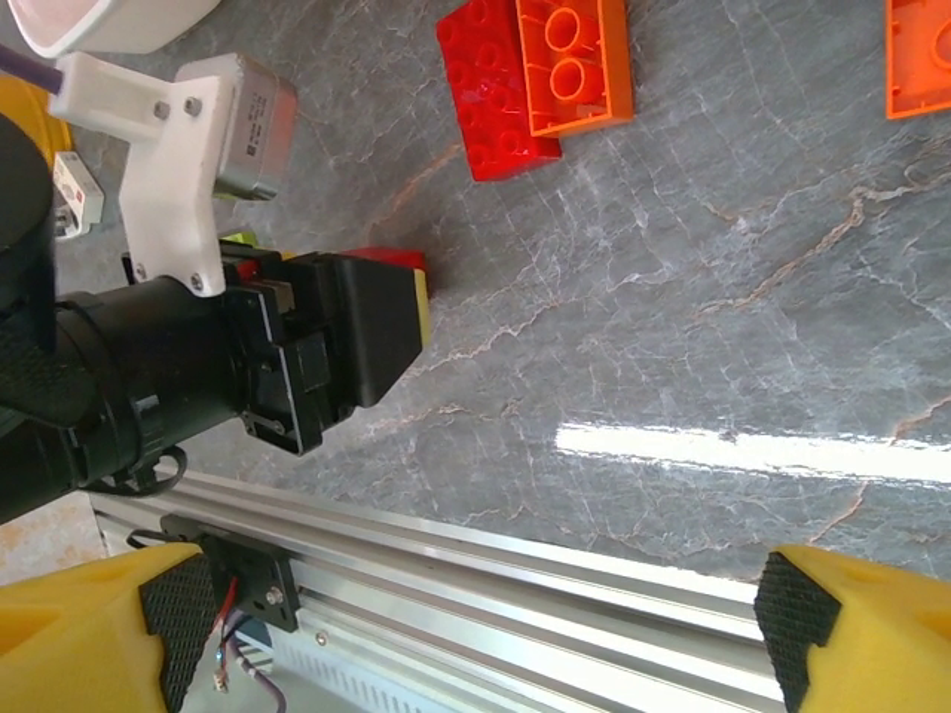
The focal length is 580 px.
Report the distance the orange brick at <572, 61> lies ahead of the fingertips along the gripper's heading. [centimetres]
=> 14.9
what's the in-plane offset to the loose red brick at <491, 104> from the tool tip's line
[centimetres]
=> right: 0.3; up: 6.1
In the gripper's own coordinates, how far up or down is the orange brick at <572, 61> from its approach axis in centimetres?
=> up: 7.5
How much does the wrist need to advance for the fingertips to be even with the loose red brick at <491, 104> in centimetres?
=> 16.9
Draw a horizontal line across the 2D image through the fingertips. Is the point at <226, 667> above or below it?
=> below
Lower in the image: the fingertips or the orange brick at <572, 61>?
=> the fingertips
